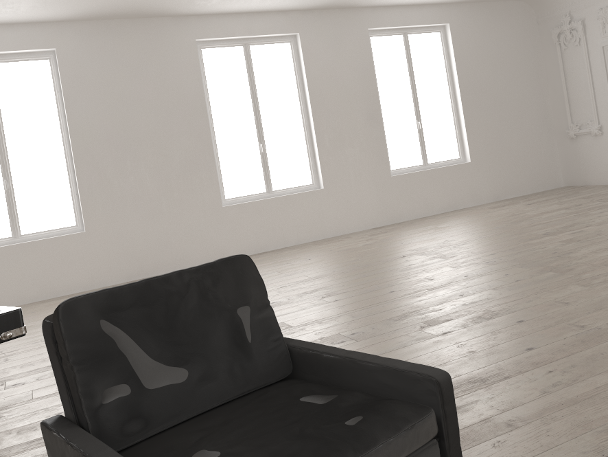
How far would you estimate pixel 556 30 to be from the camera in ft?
38.1

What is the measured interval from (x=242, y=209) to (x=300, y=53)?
111 inches

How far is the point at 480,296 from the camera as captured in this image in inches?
197

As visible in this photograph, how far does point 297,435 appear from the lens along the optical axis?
1778 mm

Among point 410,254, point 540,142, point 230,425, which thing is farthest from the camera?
point 540,142

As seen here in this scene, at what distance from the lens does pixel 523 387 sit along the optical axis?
3.15 metres

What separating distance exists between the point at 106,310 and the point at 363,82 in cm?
895

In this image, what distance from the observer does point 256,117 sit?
9.74 meters

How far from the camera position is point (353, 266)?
7.19 m

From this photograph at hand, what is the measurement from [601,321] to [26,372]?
422cm

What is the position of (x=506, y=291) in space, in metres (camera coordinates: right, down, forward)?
(1.65, 0.50, 5.05)

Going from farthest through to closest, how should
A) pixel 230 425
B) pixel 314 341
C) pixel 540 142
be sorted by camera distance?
pixel 540 142, pixel 314 341, pixel 230 425

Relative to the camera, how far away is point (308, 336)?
4.65 metres

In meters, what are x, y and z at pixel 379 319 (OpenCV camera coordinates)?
(0.58, 0.70, 4.81)

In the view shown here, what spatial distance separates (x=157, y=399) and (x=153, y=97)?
7502 millimetres

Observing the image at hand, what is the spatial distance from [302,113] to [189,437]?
854cm

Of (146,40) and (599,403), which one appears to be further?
(146,40)

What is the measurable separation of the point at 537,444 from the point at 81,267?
286 inches

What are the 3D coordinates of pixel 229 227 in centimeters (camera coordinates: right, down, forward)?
(-116, -3, 947)

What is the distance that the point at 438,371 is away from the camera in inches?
76.1

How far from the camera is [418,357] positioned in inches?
150

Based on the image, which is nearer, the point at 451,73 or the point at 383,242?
the point at 383,242
